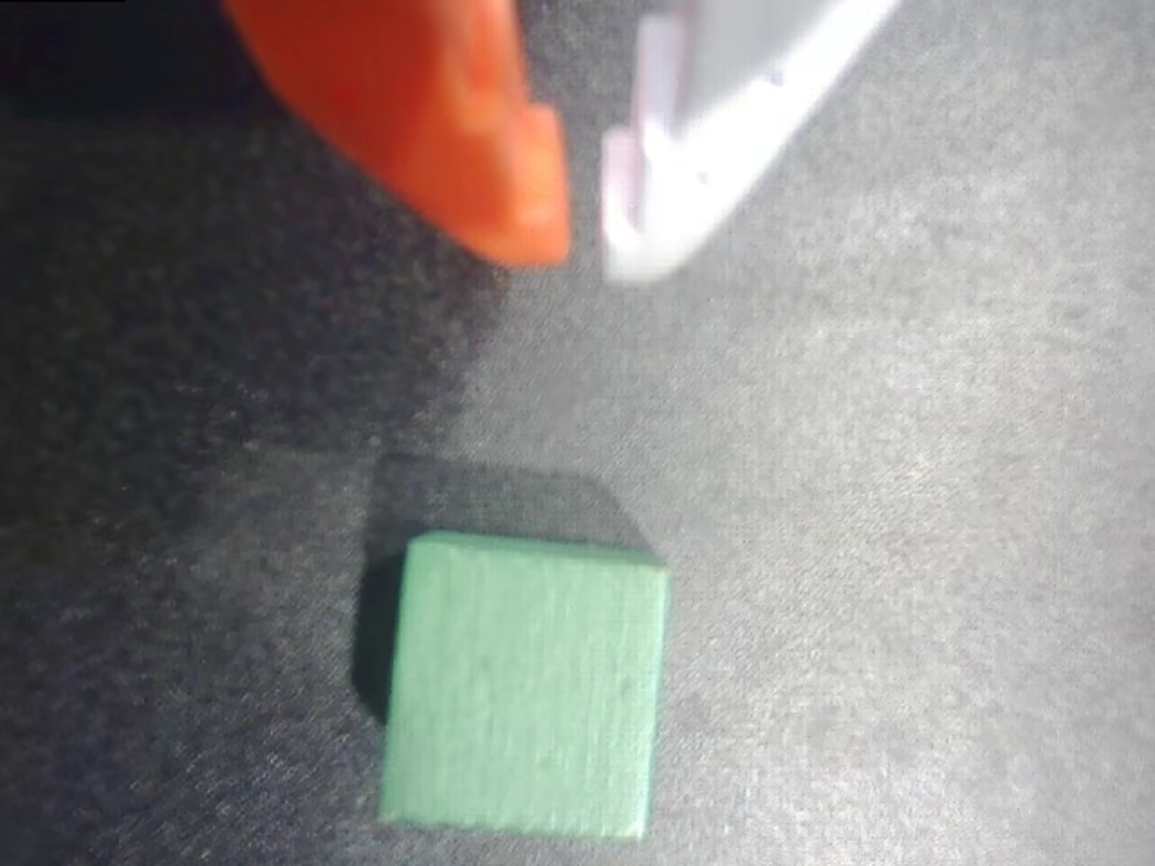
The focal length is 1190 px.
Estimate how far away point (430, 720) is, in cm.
11.4
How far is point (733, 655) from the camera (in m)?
0.13
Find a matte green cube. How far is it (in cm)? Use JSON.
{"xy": [527, 663], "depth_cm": 11.5}
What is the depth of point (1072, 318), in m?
0.14
